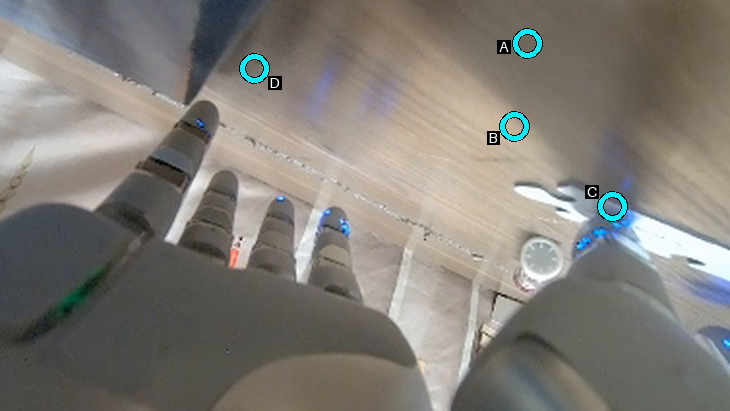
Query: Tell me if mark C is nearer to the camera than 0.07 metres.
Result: no
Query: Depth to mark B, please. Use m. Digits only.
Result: 0.110
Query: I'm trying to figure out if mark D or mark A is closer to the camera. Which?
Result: mark A
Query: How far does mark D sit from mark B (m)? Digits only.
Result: 0.083
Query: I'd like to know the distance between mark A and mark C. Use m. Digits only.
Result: 0.081
